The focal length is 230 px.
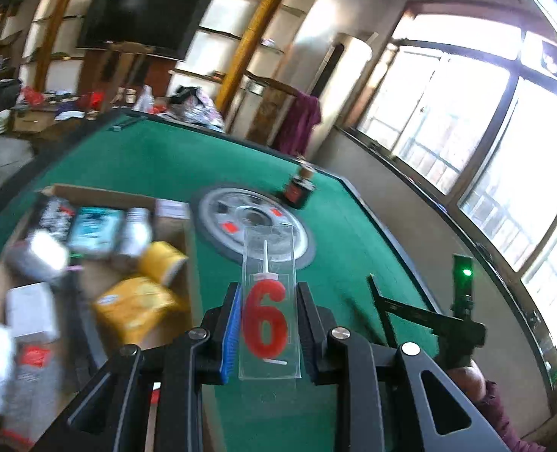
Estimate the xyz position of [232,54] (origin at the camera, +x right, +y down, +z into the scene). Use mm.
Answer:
(-414, -1617, 1722)

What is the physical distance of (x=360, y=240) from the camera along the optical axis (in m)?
0.529

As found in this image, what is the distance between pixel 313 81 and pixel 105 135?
6.135ft

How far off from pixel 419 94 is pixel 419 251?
1.233 meters

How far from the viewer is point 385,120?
1.792m

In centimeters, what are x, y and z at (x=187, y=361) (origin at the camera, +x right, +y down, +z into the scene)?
(-2.8, 4.2, 5.9)

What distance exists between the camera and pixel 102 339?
14.0 cm

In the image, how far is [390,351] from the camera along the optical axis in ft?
0.224

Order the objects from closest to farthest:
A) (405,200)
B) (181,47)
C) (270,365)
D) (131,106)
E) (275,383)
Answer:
1. (270,365)
2. (275,383)
3. (405,200)
4. (181,47)
5. (131,106)

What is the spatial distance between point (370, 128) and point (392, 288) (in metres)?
1.950

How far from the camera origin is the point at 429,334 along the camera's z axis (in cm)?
35.2

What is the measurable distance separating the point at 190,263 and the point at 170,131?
1.655ft

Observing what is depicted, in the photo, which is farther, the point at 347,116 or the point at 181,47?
the point at 347,116

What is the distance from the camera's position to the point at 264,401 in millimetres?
172

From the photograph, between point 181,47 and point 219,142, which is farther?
point 181,47

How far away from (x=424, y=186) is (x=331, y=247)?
4.102 feet

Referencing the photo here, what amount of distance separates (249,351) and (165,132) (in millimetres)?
625

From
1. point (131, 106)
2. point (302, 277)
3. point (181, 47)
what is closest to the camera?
point (302, 277)

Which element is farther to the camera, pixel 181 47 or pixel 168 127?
pixel 181 47

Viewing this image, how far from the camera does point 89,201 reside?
0.222m

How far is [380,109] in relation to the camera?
72.47 inches

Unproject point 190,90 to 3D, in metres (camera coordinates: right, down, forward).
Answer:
(-0.700, -1.098, 1.554)

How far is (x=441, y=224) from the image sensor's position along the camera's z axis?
41.94 inches
